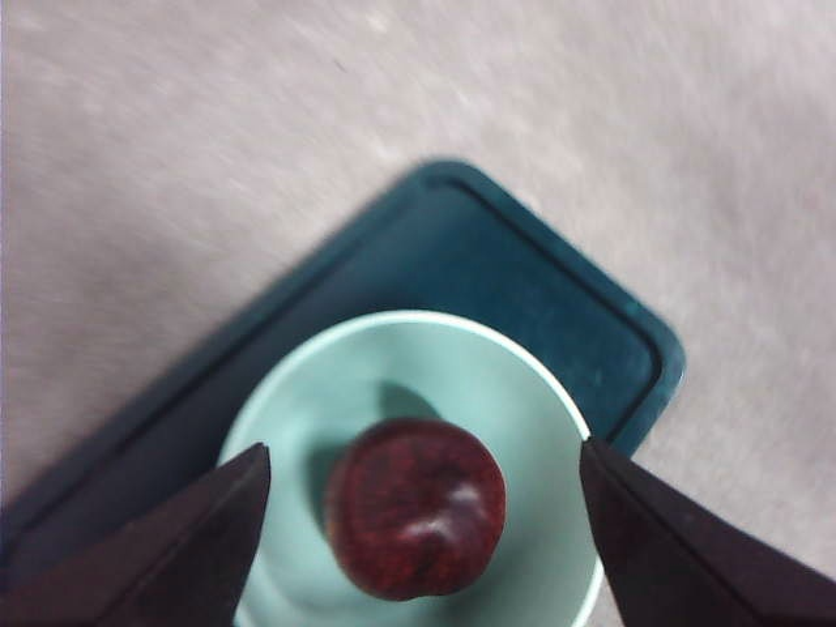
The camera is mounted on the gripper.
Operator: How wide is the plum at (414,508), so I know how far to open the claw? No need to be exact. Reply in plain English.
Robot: Side to side, the width of the plum at (414,508) is about 6 cm.
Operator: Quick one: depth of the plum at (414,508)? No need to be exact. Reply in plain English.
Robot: In this image, the depth of the plum at (414,508) is roughly 19 cm.
